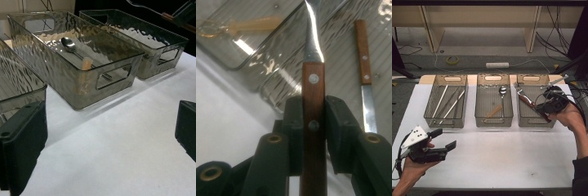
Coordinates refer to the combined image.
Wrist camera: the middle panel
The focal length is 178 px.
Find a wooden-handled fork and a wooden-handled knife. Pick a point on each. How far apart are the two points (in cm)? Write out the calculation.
Wooden-handled fork: pixel (313, 94), depth ≈ 8.8 cm
Wooden-handled knife: pixel (364, 82), depth ≈ 22.8 cm
Difference in the image plane ≈ 8.1 cm
Depth difference = 22.8 - 8.8 = 14.0 cm
Straight-line distance = √(difference in the image plane² + depth difference²) = √(8.1² + 14.0²) = 16.2 cm
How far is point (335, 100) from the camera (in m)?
0.089
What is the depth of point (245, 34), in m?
0.268
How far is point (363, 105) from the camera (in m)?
0.229
